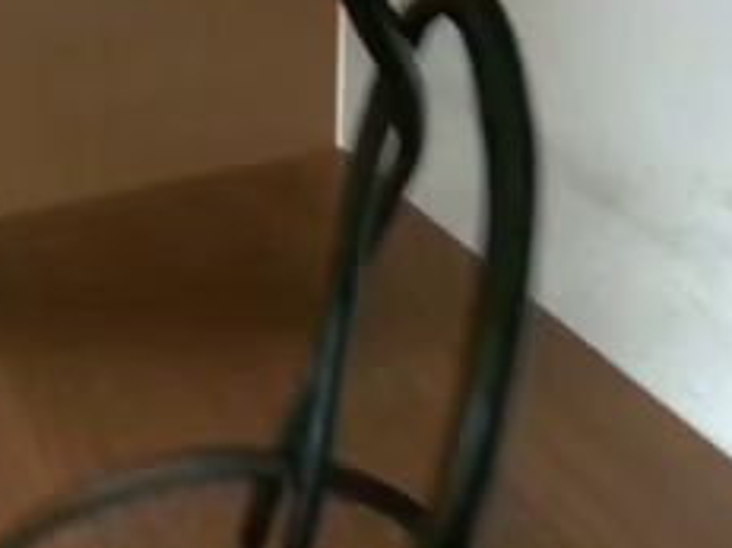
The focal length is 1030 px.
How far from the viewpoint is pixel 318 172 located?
43.04 inches

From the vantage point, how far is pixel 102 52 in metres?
0.971

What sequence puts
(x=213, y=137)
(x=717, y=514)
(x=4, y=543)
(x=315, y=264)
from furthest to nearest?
(x=213, y=137) > (x=315, y=264) > (x=717, y=514) > (x=4, y=543)

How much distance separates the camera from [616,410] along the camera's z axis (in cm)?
77.4

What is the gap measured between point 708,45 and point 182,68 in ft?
1.730

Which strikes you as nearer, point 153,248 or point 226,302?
point 226,302

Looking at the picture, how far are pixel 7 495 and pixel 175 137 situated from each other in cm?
49.2

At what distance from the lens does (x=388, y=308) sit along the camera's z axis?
875mm

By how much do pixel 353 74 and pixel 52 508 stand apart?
618mm

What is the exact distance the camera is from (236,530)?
2.102 feet

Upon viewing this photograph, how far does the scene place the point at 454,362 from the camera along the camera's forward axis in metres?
0.813

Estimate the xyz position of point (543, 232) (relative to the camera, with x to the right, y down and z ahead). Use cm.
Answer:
(14.2, -3.3, 86.6)

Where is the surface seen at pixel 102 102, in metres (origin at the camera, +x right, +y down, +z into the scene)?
(-0.258, -0.167, 0.992)

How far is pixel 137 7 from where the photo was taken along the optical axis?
0.969 meters

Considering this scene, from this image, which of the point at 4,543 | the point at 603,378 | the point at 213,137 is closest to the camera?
the point at 4,543

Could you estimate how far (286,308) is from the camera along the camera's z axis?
0.867 m

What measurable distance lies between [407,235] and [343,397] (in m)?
0.252

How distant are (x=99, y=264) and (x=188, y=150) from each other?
0.200 metres

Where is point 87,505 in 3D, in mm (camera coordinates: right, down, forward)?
(-179, 148, 638)

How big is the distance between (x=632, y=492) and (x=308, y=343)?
0.883ft

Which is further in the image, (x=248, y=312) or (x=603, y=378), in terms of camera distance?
(x=248, y=312)

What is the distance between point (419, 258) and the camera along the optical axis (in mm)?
946

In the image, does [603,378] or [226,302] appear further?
[226,302]
